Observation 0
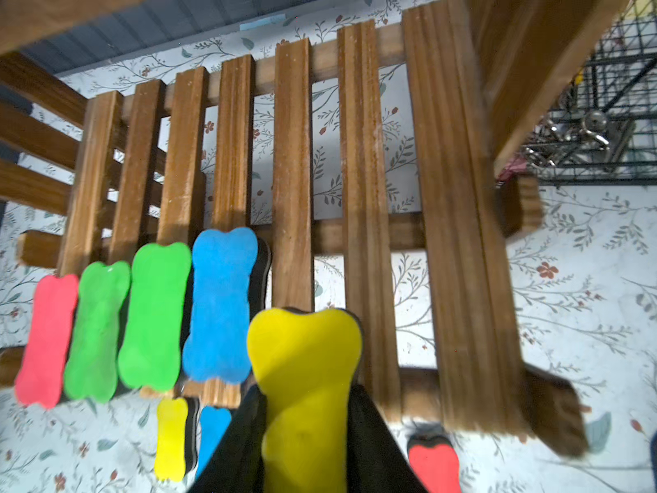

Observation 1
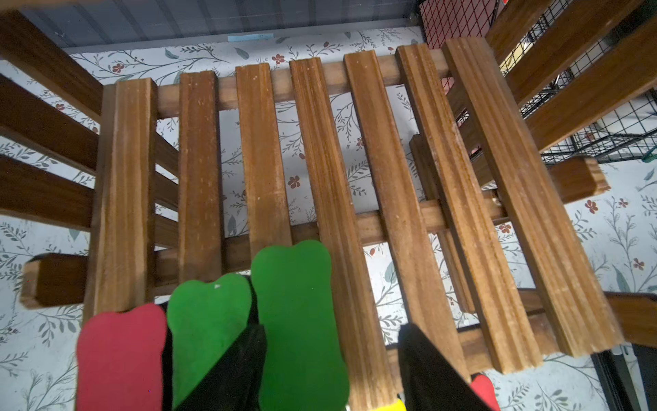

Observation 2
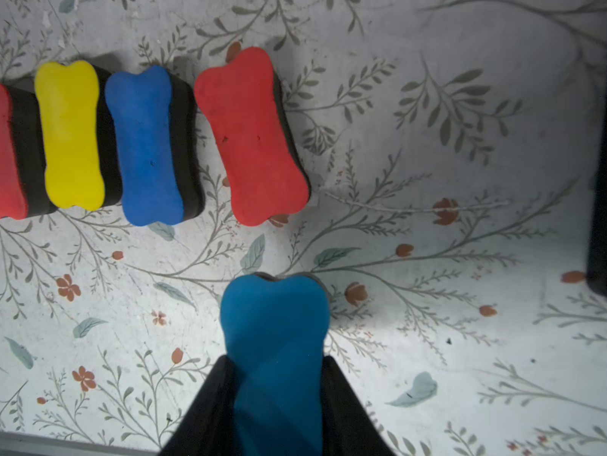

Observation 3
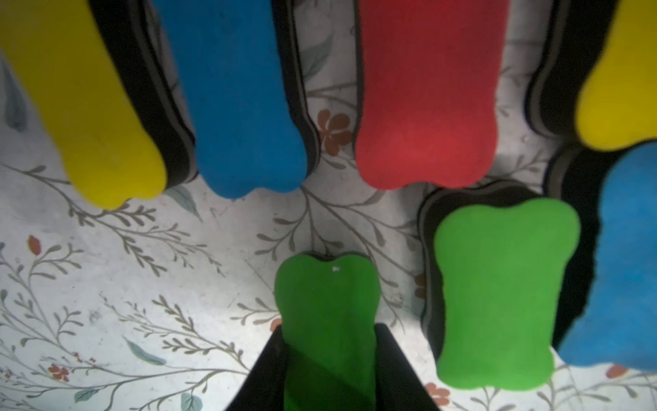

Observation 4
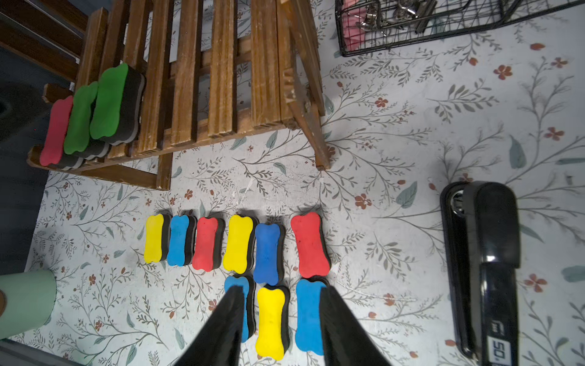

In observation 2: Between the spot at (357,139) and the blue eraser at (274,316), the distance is 0.089 meters.
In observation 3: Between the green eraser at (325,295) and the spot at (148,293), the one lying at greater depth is the spot at (148,293).
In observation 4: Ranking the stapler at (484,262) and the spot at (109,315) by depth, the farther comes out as the spot at (109,315).
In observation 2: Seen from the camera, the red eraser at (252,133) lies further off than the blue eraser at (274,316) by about 0.028 meters.
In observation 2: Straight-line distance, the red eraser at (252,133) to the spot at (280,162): 0.017 meters.
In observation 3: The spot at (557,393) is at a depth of 0.107 meters.
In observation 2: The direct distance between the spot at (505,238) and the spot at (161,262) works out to 0.184 meters.
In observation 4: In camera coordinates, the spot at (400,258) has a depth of 0.238 meters.
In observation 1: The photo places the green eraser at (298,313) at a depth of 0.104 meters.
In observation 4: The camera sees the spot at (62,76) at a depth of 0.259 meters.
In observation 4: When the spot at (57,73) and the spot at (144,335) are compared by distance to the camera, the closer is the spot at (57,73).
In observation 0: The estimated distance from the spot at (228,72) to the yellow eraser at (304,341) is 0.187 meters.
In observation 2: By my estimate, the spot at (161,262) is 0.150 meters from the camera.
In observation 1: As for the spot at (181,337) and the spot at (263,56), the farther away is the spot at (263,56).
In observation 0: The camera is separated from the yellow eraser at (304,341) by 0.087 meters.
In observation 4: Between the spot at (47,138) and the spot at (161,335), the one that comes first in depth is the spot at (47,138).
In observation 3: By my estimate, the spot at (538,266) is 0.062 meters from the camera.
